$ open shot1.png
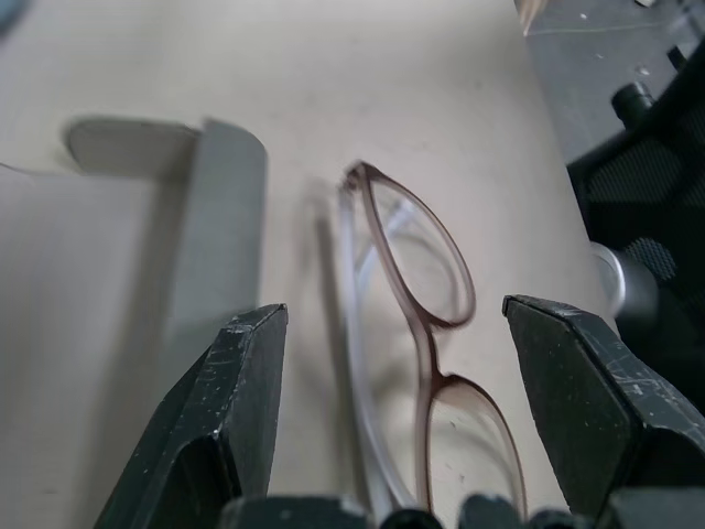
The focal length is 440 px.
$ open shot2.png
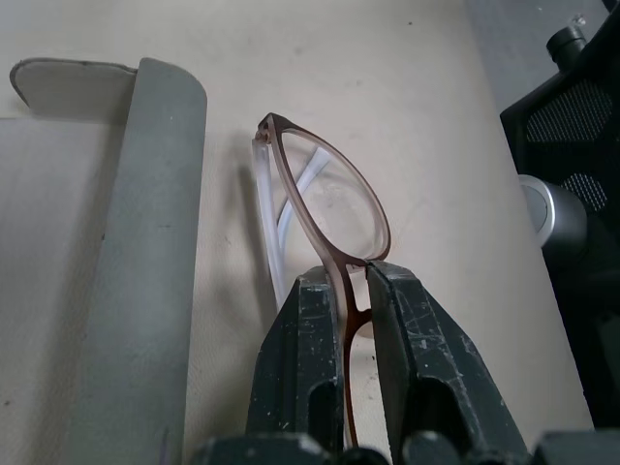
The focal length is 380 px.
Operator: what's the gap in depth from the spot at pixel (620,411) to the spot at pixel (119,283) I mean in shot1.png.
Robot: about 2.3 in
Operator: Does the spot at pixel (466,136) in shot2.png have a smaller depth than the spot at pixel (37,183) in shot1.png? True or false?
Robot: false
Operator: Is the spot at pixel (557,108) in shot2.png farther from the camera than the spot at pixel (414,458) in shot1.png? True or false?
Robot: true
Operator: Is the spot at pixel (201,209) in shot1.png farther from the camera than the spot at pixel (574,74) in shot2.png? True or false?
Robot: false
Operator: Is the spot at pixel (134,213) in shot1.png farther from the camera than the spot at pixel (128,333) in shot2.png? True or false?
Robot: true
